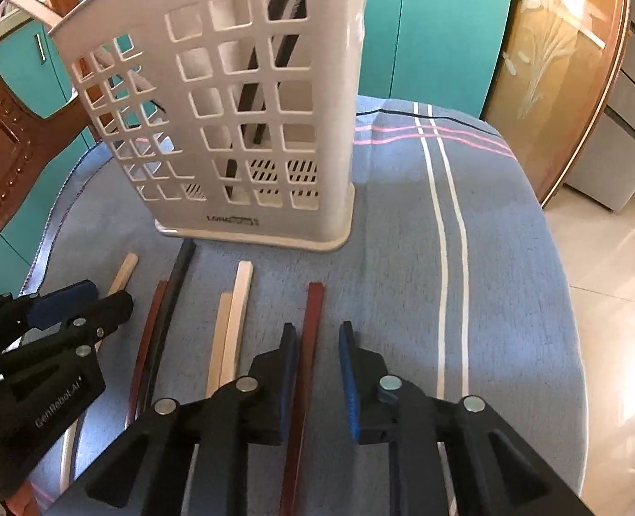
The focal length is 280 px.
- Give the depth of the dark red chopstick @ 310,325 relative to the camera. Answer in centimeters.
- 13 centimeters
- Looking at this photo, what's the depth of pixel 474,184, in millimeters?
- 170 millimeters
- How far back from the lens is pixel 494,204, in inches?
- 6 inches
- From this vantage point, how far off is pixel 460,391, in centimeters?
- 11 centimeters
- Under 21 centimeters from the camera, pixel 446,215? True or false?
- true
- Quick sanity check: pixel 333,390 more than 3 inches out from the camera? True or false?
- true
